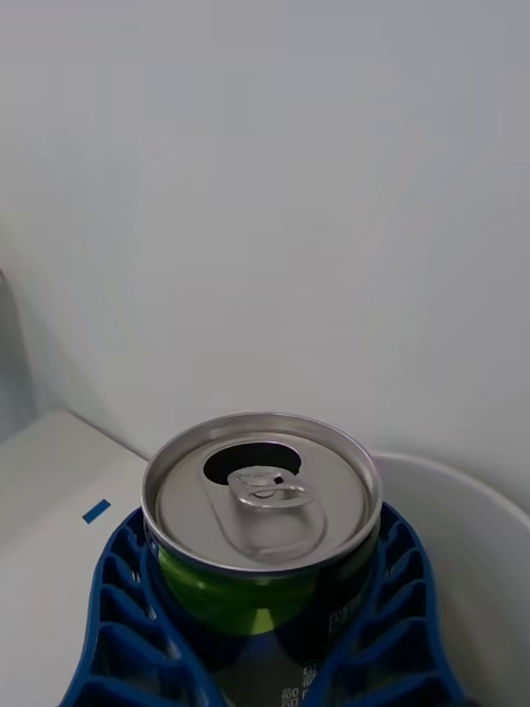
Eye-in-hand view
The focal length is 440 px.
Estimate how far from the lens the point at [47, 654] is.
43.7 centimeters
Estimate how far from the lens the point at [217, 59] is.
26.2 centimeters
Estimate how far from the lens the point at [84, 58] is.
32.5 centimeters
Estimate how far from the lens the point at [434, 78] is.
20.3 centimeters
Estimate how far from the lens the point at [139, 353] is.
49.3 centimeters
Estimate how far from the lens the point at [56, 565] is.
52.3 centimeters
